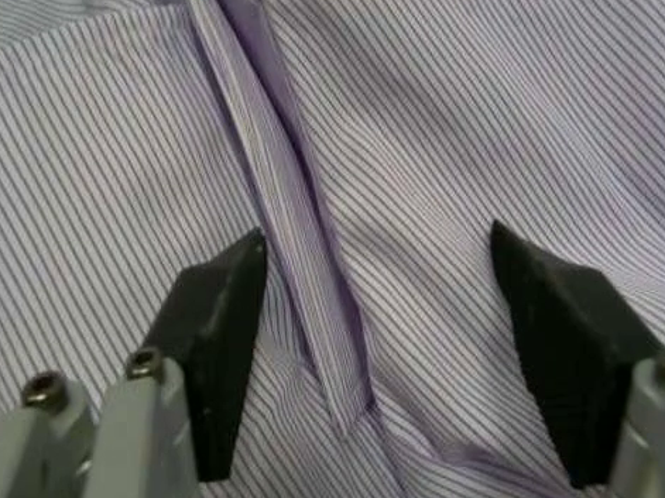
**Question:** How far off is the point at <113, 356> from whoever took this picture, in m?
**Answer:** roughly 0.135 m

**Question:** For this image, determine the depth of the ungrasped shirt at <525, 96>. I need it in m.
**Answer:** roughly 0.150 m

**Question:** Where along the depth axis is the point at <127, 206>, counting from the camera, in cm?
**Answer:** roughly 14.5 cm

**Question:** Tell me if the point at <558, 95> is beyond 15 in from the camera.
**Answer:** no

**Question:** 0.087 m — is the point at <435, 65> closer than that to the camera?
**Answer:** no

